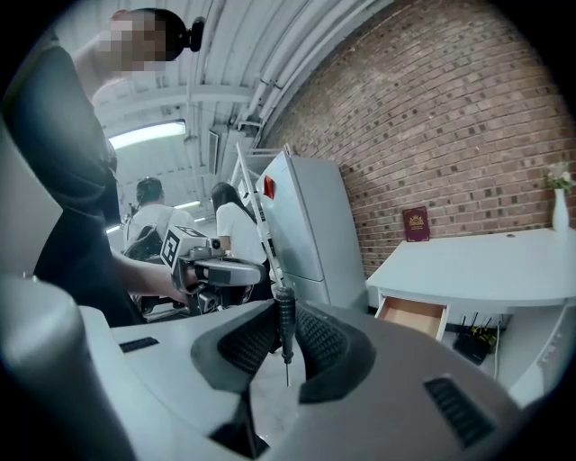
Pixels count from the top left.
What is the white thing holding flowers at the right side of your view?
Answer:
It is a vase.
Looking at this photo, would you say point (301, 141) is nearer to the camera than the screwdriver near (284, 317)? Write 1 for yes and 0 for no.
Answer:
0
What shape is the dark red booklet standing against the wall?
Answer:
Rectangular
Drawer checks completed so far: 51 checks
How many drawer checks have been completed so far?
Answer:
51 drawer checks have been completed so far.
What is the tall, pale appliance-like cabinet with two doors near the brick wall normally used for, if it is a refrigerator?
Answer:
A refrigerator is used for keeping food and drinks cold.
